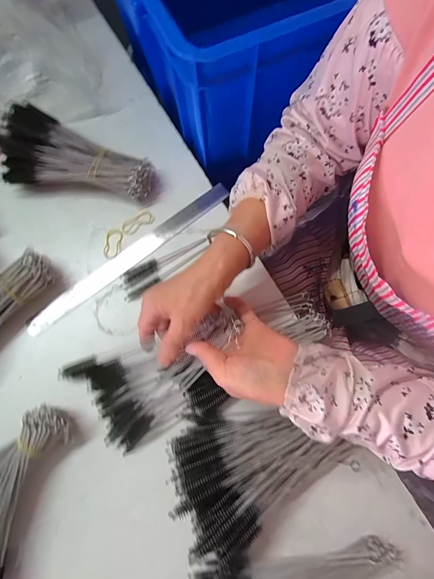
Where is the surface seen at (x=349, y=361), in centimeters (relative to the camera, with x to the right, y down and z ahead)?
(11.6, 6.3, 26.1)

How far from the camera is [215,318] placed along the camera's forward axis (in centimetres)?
32.9

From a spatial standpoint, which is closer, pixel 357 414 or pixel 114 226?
pixel 357 414

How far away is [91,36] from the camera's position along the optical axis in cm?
50.7

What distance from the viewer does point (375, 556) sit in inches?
12.08

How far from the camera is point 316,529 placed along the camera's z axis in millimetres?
327

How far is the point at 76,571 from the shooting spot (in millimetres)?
324

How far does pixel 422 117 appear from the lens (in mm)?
201

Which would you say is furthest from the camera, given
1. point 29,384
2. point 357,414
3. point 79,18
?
point 79,18

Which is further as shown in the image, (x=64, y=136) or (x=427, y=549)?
(x=64, y=136)

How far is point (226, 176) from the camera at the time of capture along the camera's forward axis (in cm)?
47.6

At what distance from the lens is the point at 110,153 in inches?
16.21

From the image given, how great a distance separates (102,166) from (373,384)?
40.7cm

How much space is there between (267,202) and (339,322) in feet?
0.690

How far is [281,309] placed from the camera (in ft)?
1.281

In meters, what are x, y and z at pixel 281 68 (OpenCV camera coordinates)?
(0.076, -0.259, 0.349)

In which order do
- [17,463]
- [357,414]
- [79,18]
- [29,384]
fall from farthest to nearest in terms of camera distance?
[79,18] > [29,384] > [17,463] > [357,414]

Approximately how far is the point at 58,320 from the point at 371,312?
41.4cm

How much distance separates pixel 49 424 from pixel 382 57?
453 mm

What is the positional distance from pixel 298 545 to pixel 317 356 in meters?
0.228

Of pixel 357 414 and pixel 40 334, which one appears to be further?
pixel 40 334

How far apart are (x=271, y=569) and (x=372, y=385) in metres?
0.243

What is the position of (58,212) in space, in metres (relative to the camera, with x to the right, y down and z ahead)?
(-0.234, -0.114, 0.435)
